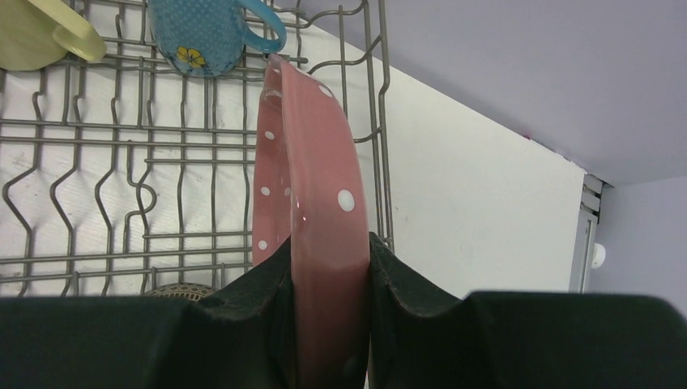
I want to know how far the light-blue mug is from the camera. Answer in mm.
285

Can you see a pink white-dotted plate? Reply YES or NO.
YES

